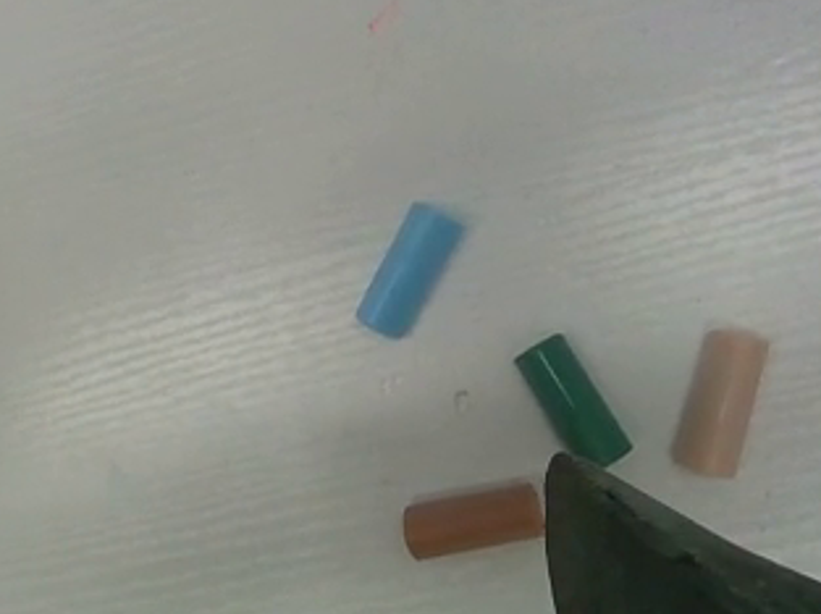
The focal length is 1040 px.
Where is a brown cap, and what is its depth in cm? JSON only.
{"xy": [712, 431], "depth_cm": 21.6}
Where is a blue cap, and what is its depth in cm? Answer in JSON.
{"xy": [426, 240], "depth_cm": 23.3}
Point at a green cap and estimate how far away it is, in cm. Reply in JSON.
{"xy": [578, 413], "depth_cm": 22.3}
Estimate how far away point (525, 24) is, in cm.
23.2
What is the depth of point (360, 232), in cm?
24.4
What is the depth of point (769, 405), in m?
0.22
